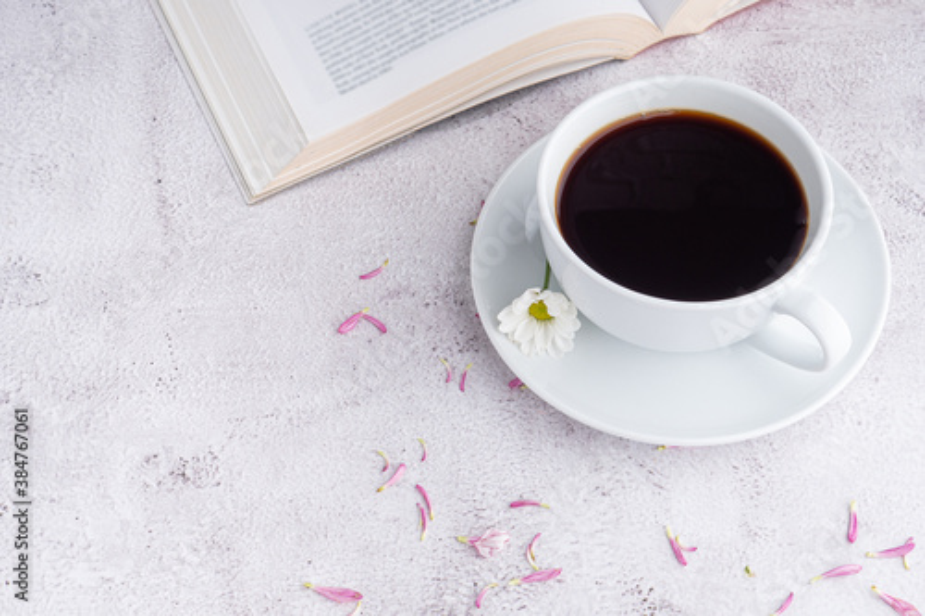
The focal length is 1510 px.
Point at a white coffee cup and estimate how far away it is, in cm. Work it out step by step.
Position in the image: (715, 313)
Endpoints: (581, 106), (826, 369)
Size in pixels = sqrt((826 - 581)^2 + (369 - 106)^2) = 359 px
Physical size ≈ 12.5 cm
Depth = focal length * physical size / size in pixels = 1510 * 12.5 / 359 = 52.6 cm
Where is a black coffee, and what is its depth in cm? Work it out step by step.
Position in the image: (683, 206)
Endpoints: (559, 191), (807, 222)
Size in pixels = sqrt((807 - 559)^2 + (222 - 191)^2) = 250 px
Physical size ≈ 9.0 cm
Depth = focal length * physical size / size in pixels = 1510 * 9.0 / 250 = 54.4 cm
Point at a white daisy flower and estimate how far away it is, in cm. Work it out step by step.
Position in the image: (541, 322)
Endpoints: (498, 315), (578, 328)
Size in pixels = sqrt((578 - 498)^2 + (328 - 315)^2) = 81 px
Physical size ≈ 2.9 cm
Depth = focal length * physical size / size in pixels = 1510 * 2.9 / 81 = 54.1 cm
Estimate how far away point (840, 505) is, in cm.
55.6
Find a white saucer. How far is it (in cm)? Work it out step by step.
Position in the image: (679, 380)
Endpoints: (483, 324), (872, 346)
Size in pixels = sqrt((872 - 483)^2 + (346 - 324)^2) = 390 px
Physical size ≈ 14.1 cm
Depth = focal length * physical size / size in pixels = 1510 * 14.1 / 390 = 54.6 cm
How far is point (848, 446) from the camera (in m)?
0.56
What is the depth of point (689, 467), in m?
0.56
